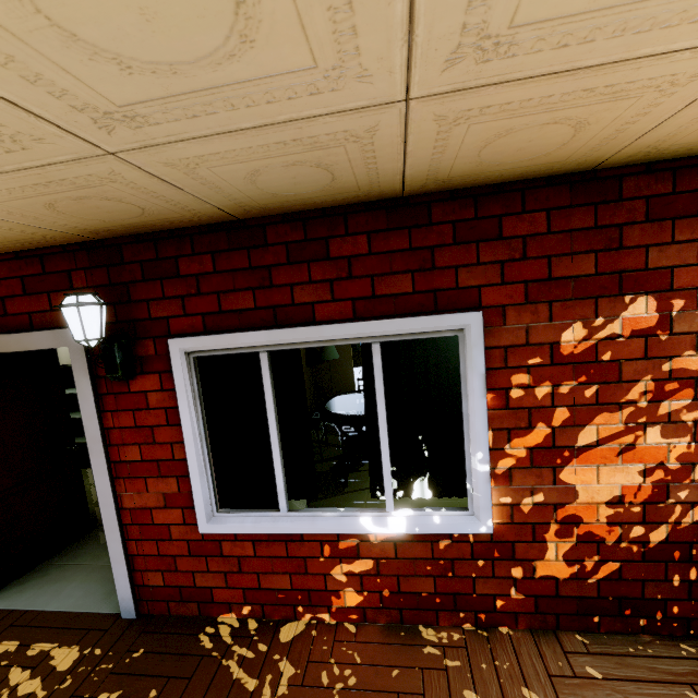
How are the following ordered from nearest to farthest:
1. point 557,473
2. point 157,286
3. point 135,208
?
point 135,208
point 557,473
point 157,286

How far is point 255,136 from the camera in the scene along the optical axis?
3.85 feet

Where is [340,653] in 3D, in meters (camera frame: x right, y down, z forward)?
(-0.05, 1.96, 2.25)

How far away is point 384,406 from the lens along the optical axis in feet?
7.29

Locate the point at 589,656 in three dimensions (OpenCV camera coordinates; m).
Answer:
(1.44, 1.84, 2.09)

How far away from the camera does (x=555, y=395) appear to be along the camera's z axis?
81.1 inches

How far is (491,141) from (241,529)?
8.83 ft

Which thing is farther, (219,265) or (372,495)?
(372,495)

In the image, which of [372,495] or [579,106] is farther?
[372,495]

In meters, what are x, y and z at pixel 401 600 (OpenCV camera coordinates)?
(0.36, 1.72, 2.38)

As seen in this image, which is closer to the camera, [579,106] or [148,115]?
[148,115]

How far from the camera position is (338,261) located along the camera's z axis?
2.12m

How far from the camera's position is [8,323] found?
251 cm

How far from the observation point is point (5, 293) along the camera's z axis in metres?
2.48

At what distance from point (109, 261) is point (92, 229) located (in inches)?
11.5

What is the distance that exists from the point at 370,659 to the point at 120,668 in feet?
5.40

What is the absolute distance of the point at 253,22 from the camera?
0.71 metres

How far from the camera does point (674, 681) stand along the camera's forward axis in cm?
192

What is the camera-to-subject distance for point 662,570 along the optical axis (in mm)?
2115

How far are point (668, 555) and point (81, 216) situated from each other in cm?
385

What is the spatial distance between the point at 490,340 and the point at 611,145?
105cm

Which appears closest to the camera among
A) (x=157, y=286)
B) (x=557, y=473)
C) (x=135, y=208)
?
(x=135, y=208)

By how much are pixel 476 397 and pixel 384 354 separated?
2.06 feet
